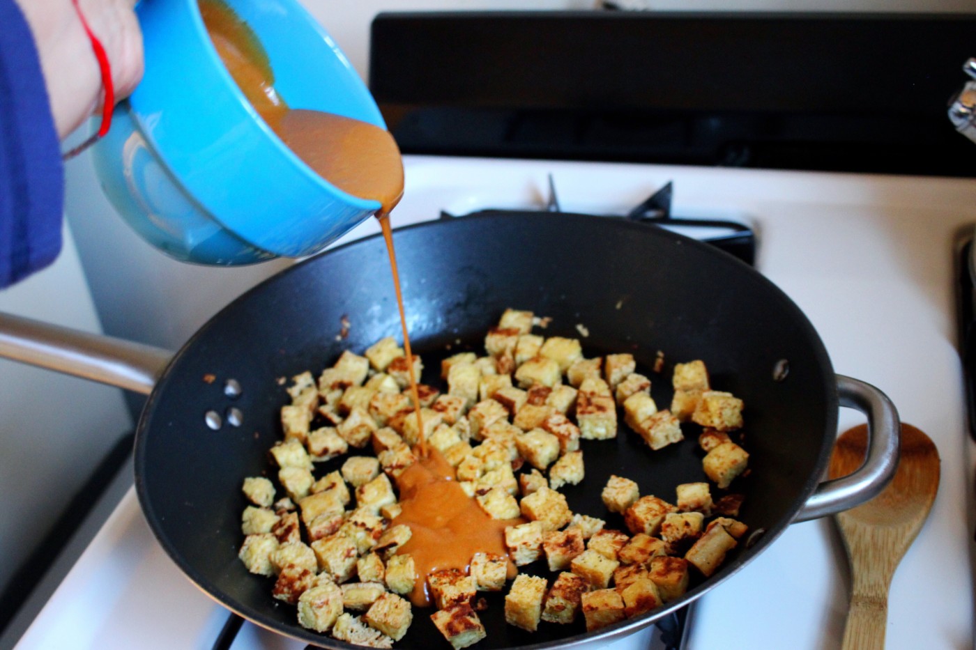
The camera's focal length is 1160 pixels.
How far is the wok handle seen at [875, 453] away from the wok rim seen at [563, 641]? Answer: 158 millimetres
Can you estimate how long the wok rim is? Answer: Probably 304 millimetres.
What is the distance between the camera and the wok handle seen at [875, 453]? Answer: About 498 millimetres.
